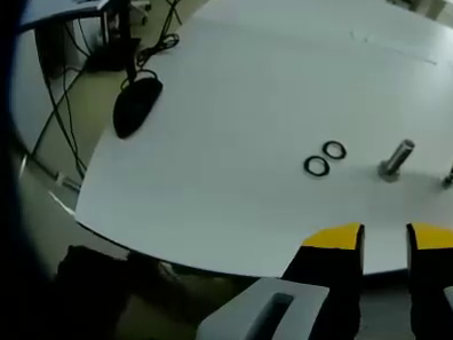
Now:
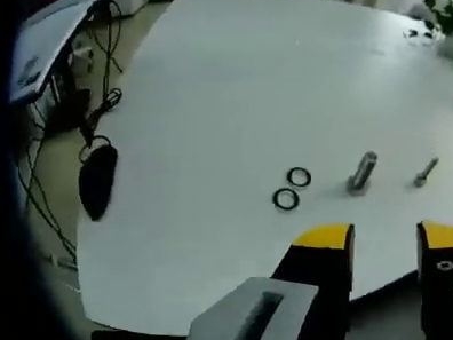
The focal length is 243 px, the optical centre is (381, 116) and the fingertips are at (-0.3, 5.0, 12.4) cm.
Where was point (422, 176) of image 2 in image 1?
[449, 180]
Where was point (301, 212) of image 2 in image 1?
[329, 181]
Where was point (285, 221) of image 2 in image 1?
[312, 185]
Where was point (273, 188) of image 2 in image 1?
[306, 154]
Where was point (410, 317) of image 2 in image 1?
[407, 310]
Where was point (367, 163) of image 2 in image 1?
[404, 149]
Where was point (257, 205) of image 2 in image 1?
[288, 165]
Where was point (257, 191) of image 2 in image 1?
[291, 153]
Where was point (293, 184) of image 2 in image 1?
[327, 154]
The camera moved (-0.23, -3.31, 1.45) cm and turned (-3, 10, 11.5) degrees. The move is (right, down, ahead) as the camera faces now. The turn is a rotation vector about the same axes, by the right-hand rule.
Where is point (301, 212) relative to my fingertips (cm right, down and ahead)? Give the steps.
Match in image 1: (329, 181)
Lens distortion: too large to triangulate
Depth: about 27.6 cm
Right of the camera: about -10.1 cm
Down from the camera: about 12.0 cm
From the fingertips = (right, down, depth) - fingertips = (-10.1, 12.0, 27.6) - (-0.3, 5.0, 12.4) = (-9.8, 7.0, 15.2) cm
Between the fingers? no
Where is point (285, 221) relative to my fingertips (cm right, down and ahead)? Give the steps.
Match in image 1: (312, 185)
Lens distortion: too large to triangulate
Depth: about 25.7 cm
Right of the camera: about -11.6 cm
Down from the camera: about 12.7 cm
From the fingertips = (right, down, depth) - fingertips = (-11.6, 12.7, 25.7) - (-0.3, 5.0, 12.4) = (-11.3, 7.7, 13.3) cm
Between the fingers? no
